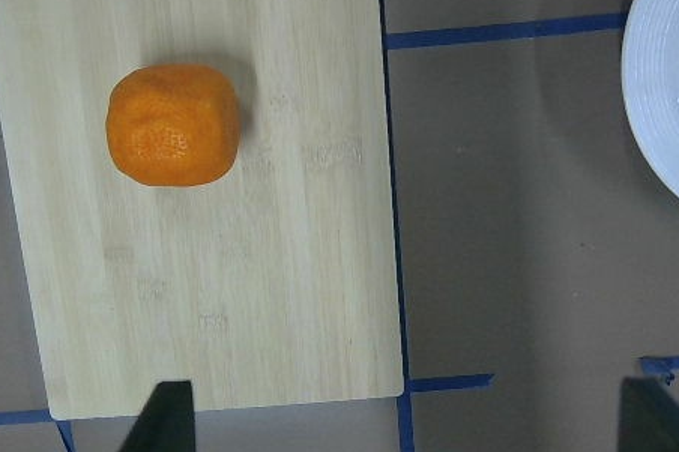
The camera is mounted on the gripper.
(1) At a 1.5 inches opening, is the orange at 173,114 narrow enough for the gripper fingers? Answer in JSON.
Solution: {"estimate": false}
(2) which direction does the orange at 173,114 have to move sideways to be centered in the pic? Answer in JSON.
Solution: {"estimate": "right"}
